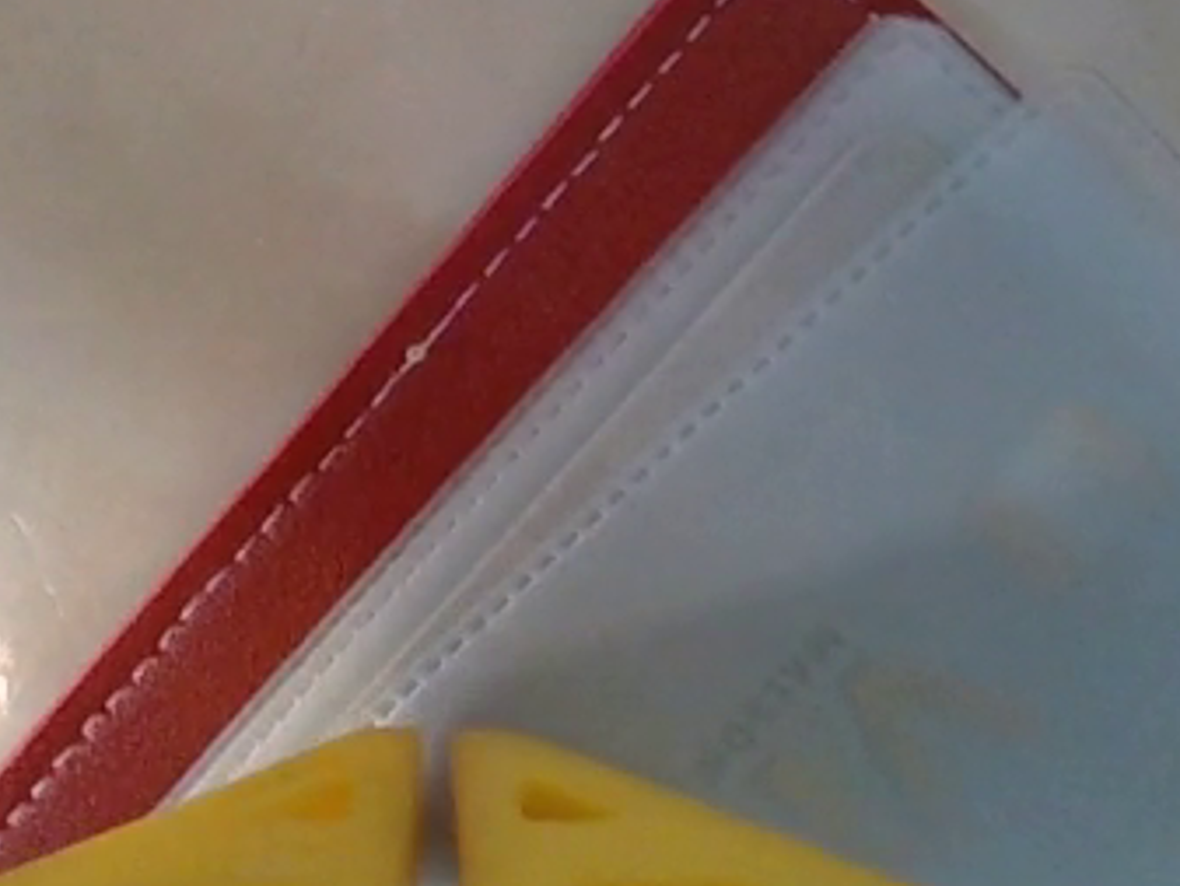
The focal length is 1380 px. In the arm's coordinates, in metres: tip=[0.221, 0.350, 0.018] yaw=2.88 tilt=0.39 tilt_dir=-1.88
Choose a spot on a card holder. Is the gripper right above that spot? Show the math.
Card holder: at (467, 344)
Spot straight below the gripper: (436, 744)
Offset right in the picture: about 0.002 m
Offset up in the picture: about 0.031 m
Picture right, in the arm's axes = (cos(yaw), sin(yaw)) = (cos(2.88), sin(2.88)) = (-0.966, 0.259)
Picture up, in the arm's axes = (-sin(yaw), cos(yaw)) = (-0.259, -0.966)
Move = offset right * picture right + offset up * picture up = 0.002 * (-0.966, 0.259) + 0.031 * (-0.259, -0.966) = (-0.010, -0.029) m
Target = tip + move = (0.221, 0.350) + (-0.010, -0.029) = (0.211, 0.321) m
Length of the move = sqrt((-0.010)^2 + (-0.029)^2) = 0.031 m
Lined up (within 0.02 m)? 0.031 >= 0.02, so no
